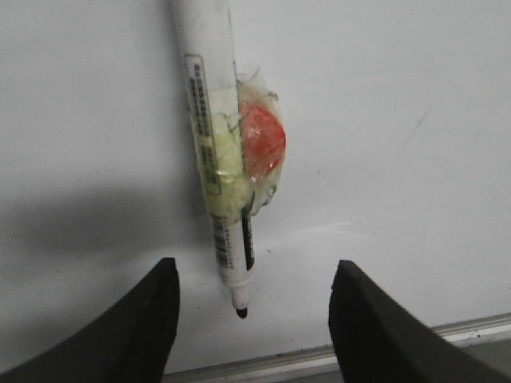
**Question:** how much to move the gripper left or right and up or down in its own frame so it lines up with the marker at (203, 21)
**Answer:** Move the gripper 1.4 centimetres to the left and 7.3 centimetres up.

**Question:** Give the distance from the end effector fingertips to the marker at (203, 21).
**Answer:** My estimate: 7.7 centimetres.

